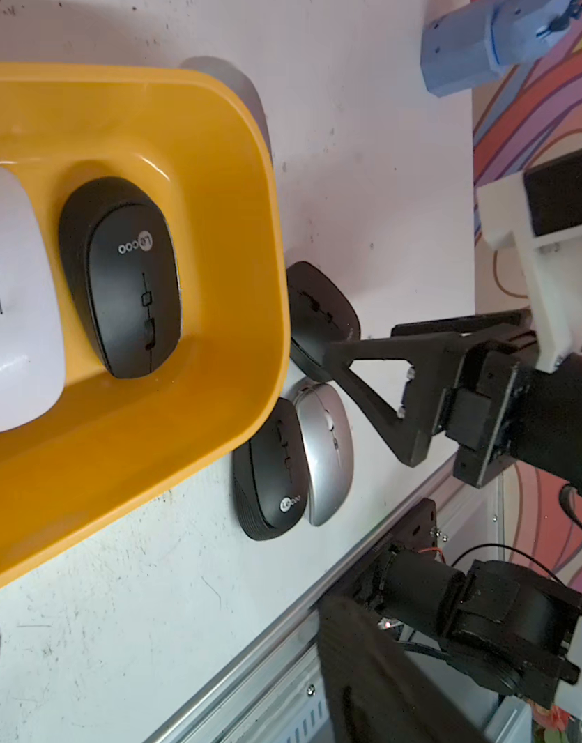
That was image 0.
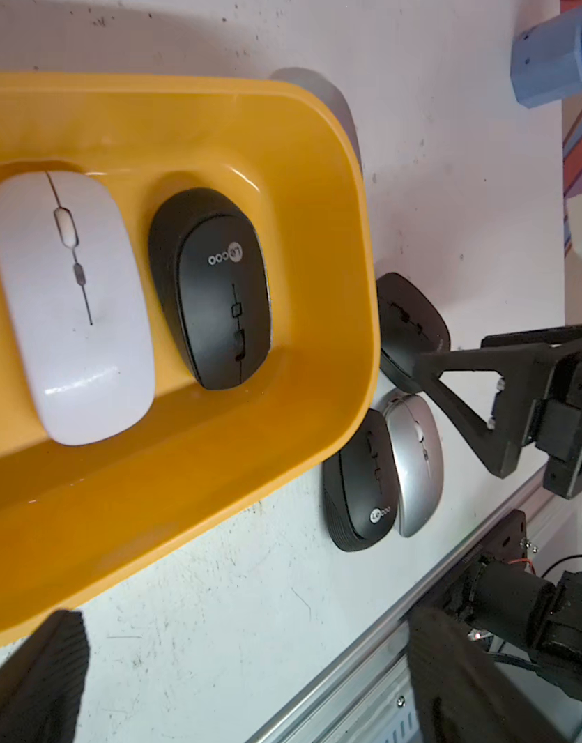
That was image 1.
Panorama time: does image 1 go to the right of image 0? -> No
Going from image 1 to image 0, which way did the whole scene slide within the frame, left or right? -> Left
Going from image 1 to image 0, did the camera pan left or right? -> Right
